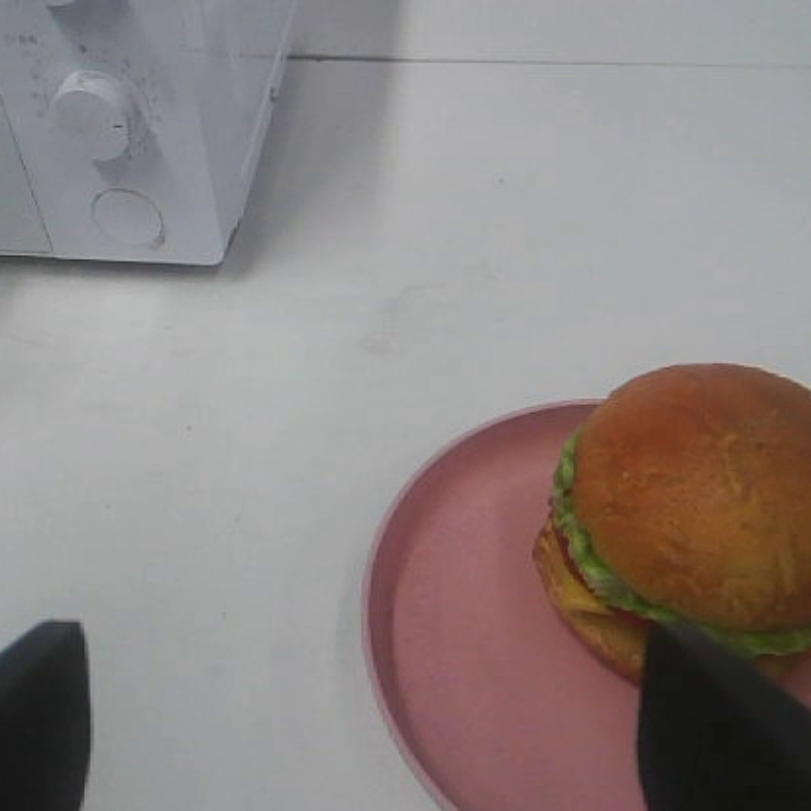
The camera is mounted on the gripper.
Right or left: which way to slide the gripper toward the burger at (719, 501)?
right

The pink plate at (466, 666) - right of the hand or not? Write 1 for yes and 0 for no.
1

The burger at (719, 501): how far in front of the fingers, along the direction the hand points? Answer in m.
approx. 0.179 m

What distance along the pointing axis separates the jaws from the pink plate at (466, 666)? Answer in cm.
approx. 22.0 cm

